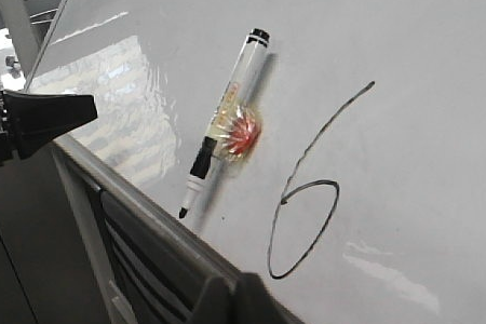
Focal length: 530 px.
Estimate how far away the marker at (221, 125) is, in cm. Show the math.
True span ~ 13.8 cm
Opposite edges: (182, 217), (263, 31)
Span in pixels = sqrt((263 - 182)**2 + (217 - 31)**2) = 203 px
Distance from the camera = focal length * true span / span in pixels = 530 * 13.8 / 203 = 36.0 cm
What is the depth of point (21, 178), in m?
1.06
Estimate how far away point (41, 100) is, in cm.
41.2
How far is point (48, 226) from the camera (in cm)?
111.4
